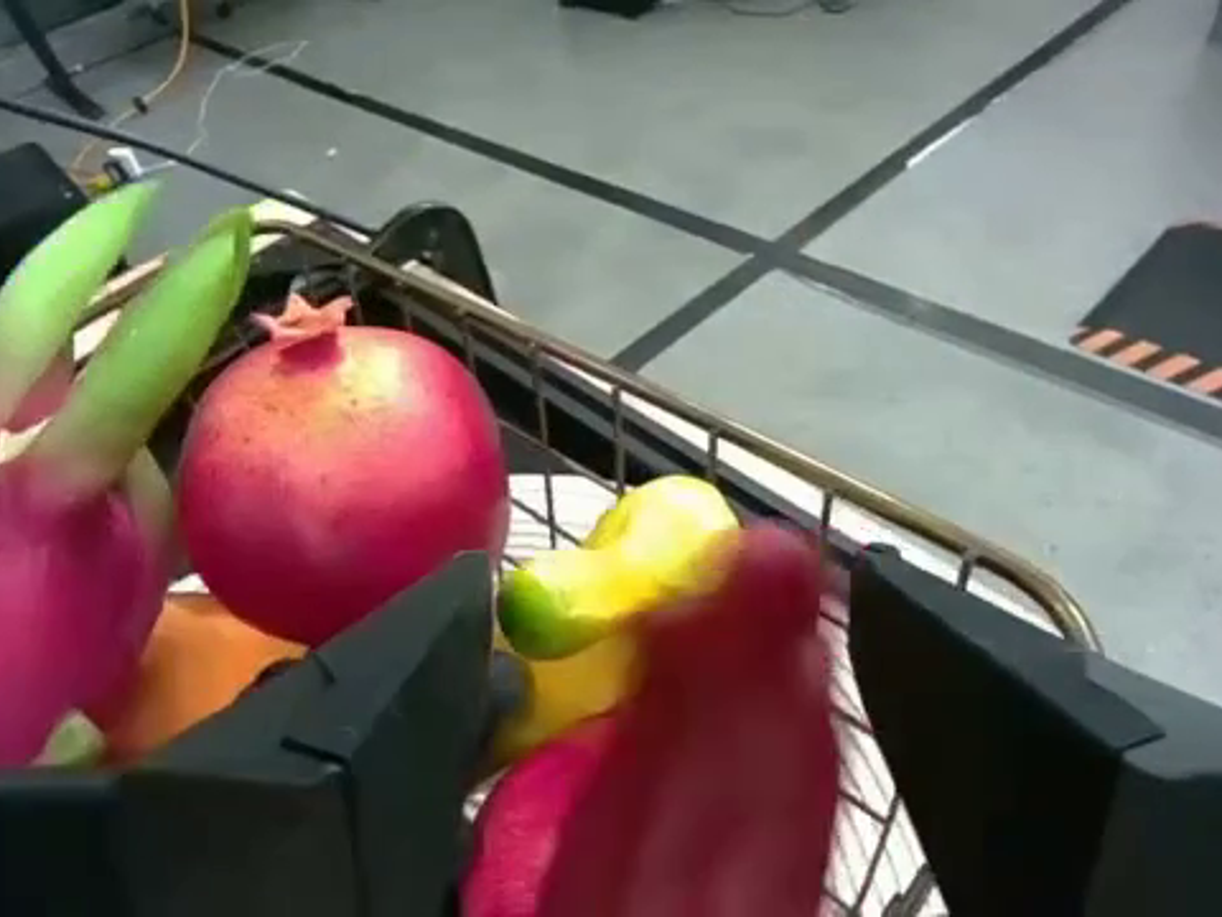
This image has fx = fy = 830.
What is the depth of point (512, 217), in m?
2.115
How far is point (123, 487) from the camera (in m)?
0.193
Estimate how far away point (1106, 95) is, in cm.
205.4
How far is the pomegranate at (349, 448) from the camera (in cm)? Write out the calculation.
Real size ≈ 7.3 cm
Edge pixels: (185, 530), (477, 386)
Size in the image = √((477 − 185)² + (530 − 386)²) = 326 px
Distance = focal length × real size / size in the image = 830 × 7.3 / 326 = 18.6 cm
